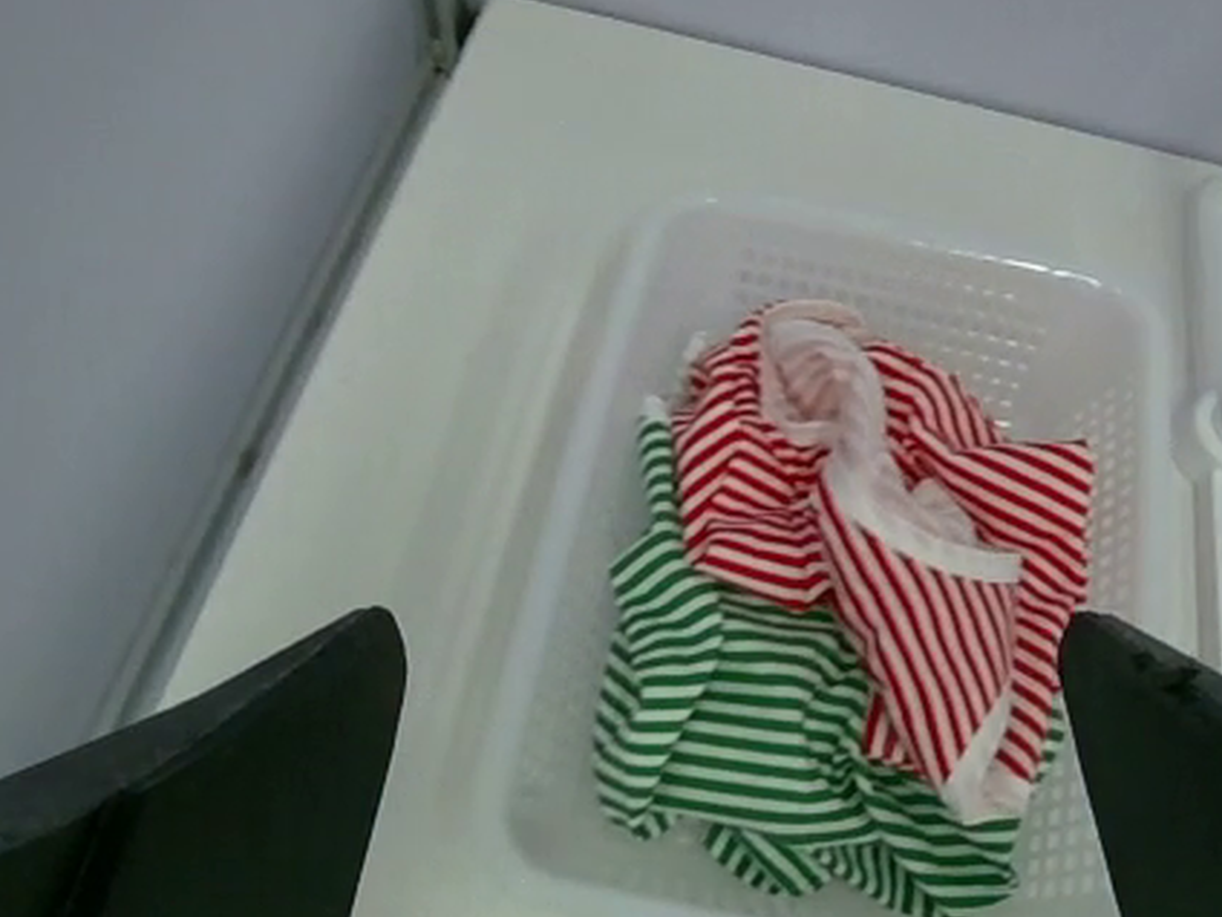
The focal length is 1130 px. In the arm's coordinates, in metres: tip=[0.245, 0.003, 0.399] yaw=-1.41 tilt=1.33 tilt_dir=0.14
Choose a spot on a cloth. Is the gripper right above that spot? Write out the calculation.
Cloth: pixel (845, 483)
Where the gripper would land: (666, 906)
Gap right in the image ≈ 0.066 m
Gap up in the image ≈ 0.165 m
Image right, in the arm's axes = (cos(yaw), sin(yaw)) = (cos(-1.41), sin(-1.41)) = (0.160, -0.987)
Image up, in the arm's axes = (-sin(yaw), cos(yaw)) = (0.987, 0.160)
Move = gap right × image right + gap up × image up = 0.066 × (0.160, -0.987) + 0.165 × (0.987, 0.160) = (0.173, -0.039) m
Goal = tip + move = (0.245, 0.003) + (0.173, -0.039) = (0.418, -0.036) m
Distance to move = √(0.173² + (-0.039)²) = 0.177 m
Lined up (within 0.02 m)? 0.177 ≥ 0.02, so no
